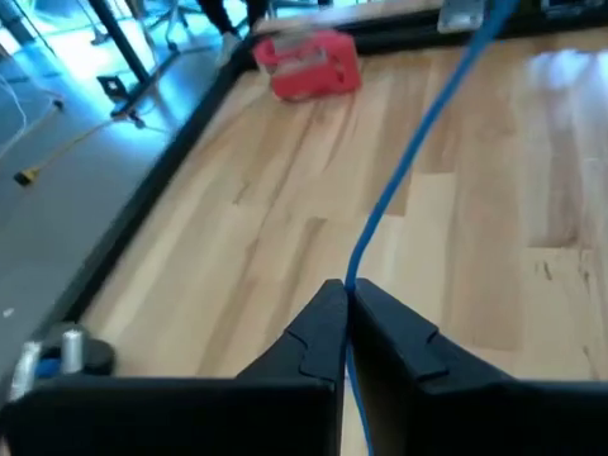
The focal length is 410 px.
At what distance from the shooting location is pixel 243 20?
284.0cm

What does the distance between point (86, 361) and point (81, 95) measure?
11.807ft

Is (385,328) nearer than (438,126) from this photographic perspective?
Yes

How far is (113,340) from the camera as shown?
13.83 inches

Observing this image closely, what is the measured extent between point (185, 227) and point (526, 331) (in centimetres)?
31.8

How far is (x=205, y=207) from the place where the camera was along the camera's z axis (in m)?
0.437

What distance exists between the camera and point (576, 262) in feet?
0.917

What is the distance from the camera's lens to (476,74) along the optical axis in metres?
0.460

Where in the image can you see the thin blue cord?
[405,166]

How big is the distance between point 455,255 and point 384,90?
0.257 m

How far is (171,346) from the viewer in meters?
0.330

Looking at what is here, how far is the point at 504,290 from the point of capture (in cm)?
28.2

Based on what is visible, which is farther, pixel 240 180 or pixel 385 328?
pixel 240 180

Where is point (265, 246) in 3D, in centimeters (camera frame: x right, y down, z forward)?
(-3.5, 1.7, 37.4)

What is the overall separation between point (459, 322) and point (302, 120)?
310mm

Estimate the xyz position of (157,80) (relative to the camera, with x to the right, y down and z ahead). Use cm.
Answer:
(-110.6, -111.3, 308.9)

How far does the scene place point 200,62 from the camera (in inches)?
121.16

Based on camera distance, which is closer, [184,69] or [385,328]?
[385,328]
